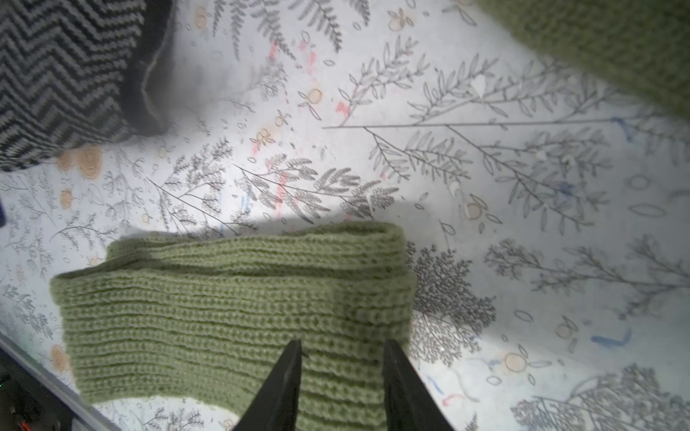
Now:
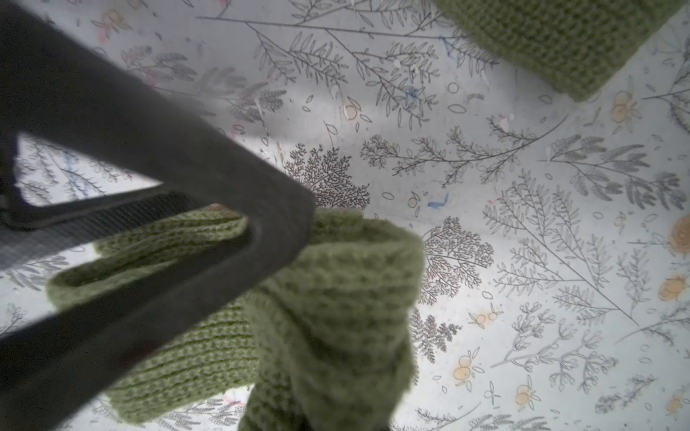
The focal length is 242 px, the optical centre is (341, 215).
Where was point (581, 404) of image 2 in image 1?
out of view
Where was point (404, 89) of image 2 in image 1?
[552, 185]
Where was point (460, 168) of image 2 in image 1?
[656, 296]
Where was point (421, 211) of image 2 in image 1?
[580, 345]
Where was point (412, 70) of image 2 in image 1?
[565, 162]
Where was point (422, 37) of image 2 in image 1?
[581, 121]
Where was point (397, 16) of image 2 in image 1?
[542, 102]
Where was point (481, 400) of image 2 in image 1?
out of view
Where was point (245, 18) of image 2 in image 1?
[364, 124]
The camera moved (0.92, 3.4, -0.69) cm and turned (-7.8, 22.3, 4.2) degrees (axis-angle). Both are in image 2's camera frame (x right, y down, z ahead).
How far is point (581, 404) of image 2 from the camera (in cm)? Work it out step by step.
Match in image 1: out of view, so can't triangulate
Estimated depth ≈ 19.7 cm
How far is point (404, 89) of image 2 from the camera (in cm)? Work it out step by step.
Match in image 1: (552, 185)
Lens distortion: small, but non-square pixels can throw off triangulation
Estimated depth ≈ 14.2 cm
